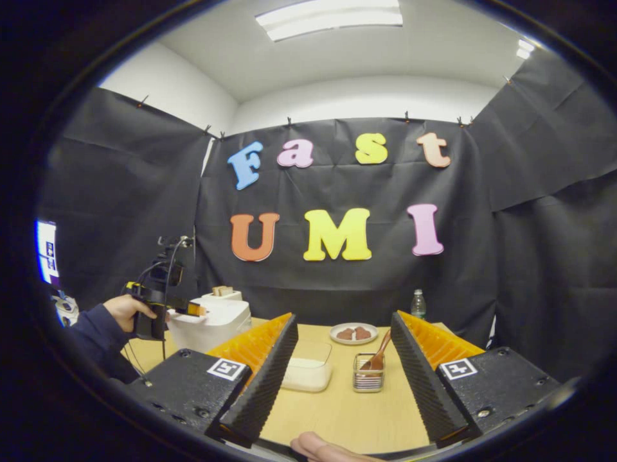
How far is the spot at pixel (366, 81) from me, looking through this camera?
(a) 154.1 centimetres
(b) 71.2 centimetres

a

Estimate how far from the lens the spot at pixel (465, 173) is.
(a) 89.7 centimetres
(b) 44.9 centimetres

a

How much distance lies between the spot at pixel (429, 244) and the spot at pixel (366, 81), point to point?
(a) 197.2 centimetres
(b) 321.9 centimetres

a

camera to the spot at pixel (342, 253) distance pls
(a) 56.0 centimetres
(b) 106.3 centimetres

b

